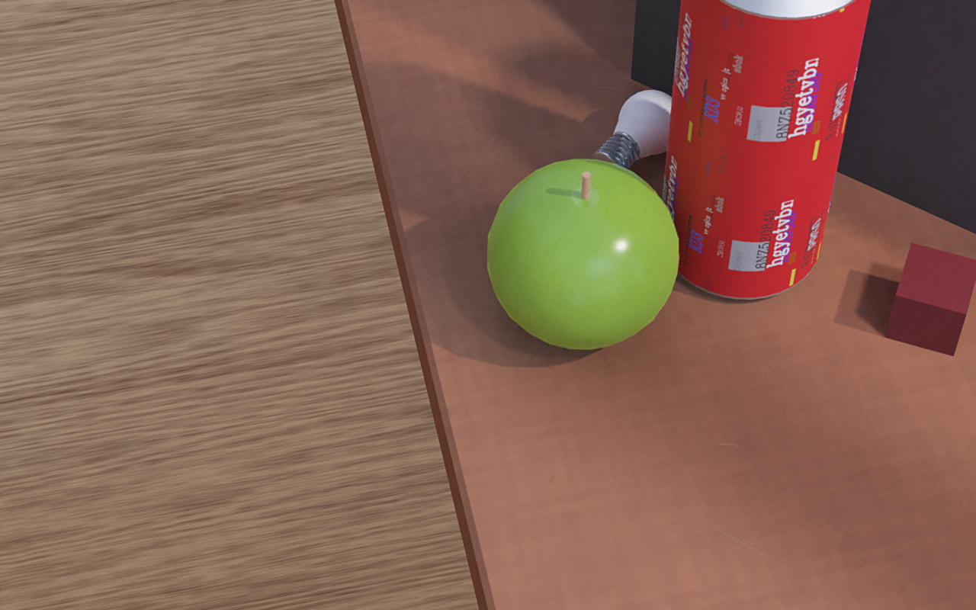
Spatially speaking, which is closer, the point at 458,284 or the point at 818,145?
the point at 818,145

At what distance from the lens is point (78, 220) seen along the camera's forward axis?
1.658m

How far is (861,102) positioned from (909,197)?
4.0 centimetres

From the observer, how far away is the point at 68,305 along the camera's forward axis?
1.605 m

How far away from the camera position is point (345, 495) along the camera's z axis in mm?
1494

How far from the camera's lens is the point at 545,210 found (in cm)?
59.9

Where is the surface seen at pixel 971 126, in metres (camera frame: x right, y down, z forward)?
(0.152, -0.056, 0.627)

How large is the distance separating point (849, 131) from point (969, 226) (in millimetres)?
50

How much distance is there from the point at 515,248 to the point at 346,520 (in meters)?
0.905

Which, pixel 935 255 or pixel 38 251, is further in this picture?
pixel 38 251

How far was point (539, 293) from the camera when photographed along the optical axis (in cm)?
59.8

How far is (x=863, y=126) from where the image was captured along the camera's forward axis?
2.148ft

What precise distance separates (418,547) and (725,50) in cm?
95.1

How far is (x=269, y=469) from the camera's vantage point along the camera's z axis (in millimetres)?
1509

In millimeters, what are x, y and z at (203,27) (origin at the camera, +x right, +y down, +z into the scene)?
(-256, -249, 1793)

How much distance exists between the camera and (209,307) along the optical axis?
5.256 feet

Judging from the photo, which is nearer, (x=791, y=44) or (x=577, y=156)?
(x=791, y=44)

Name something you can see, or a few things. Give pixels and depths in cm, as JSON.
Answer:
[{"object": "cube", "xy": [932, 299], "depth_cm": 61.6}]
